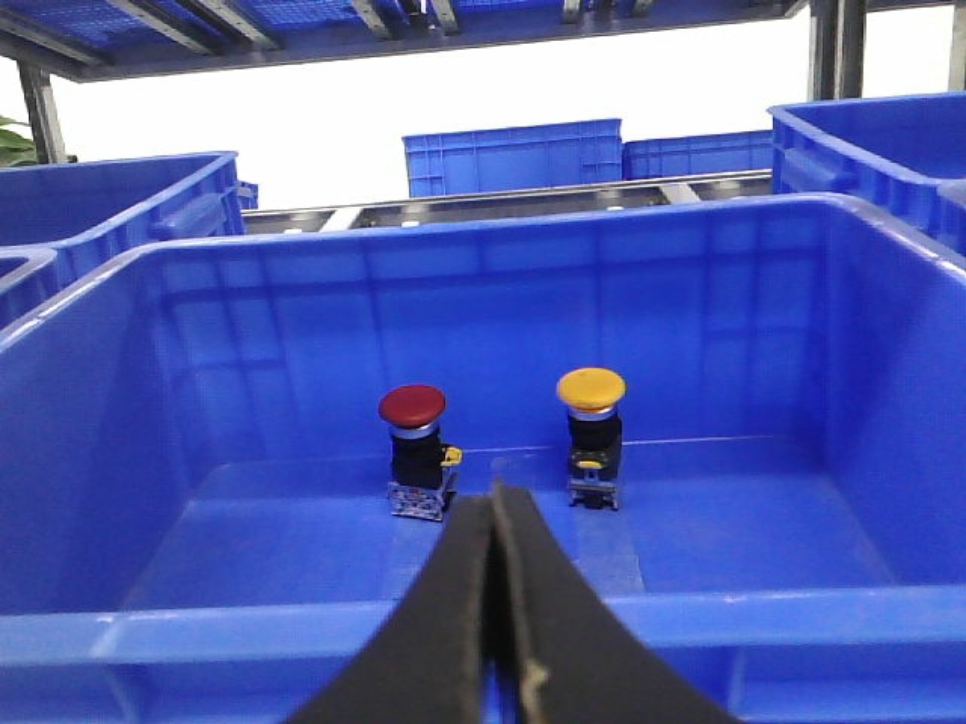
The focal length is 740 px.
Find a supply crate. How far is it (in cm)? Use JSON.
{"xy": [562, 154], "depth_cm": 136.3}
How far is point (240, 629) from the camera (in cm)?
16.8
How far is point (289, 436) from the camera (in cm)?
49.5
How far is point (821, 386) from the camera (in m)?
0.439
